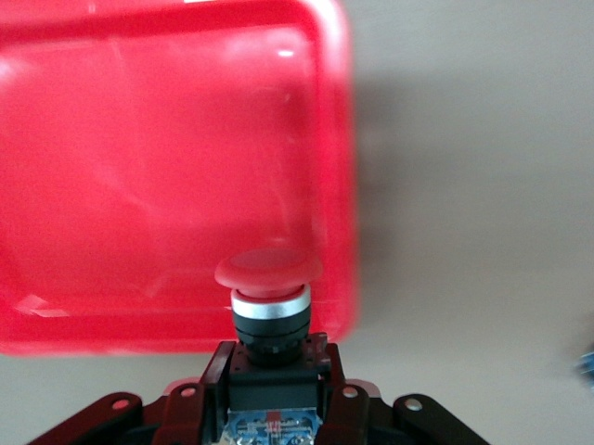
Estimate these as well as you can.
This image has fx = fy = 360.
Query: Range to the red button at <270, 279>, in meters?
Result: around 0.124 meters
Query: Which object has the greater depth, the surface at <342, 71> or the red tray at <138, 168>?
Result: the red tray at <138, 168>
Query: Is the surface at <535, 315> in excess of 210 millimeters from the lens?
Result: yes
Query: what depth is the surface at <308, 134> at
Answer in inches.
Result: around 9.8 inches
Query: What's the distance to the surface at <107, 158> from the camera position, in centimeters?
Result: around 26.2 centimeters
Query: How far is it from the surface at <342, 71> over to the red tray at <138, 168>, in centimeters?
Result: around 16.2 centimeters
